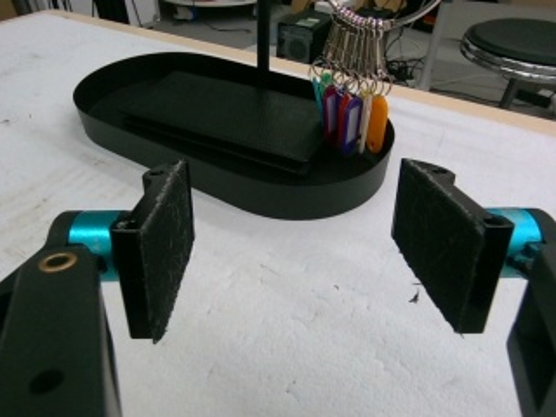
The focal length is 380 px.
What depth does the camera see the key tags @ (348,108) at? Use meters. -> 0.274
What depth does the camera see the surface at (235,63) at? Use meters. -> 0.381
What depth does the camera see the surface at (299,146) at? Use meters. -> 0.290
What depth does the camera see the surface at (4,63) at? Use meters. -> 0.458
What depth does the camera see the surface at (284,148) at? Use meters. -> 0.287
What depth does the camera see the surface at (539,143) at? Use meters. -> 0.340
